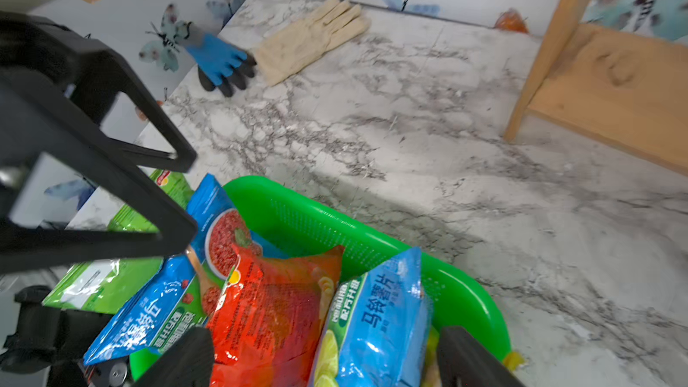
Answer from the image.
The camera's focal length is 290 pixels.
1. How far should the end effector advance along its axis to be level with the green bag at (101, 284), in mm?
115 millimeters
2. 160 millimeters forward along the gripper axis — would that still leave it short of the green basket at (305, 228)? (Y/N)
Y
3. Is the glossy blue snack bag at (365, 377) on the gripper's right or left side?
right
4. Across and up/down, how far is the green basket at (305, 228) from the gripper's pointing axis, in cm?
left 1.9 centimeters, down 14.5 centimeters
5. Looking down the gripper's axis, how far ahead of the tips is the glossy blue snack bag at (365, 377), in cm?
5.1 centimeters
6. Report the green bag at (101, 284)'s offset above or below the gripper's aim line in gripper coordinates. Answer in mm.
down 91 millimeters
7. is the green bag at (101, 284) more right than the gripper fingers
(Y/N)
N
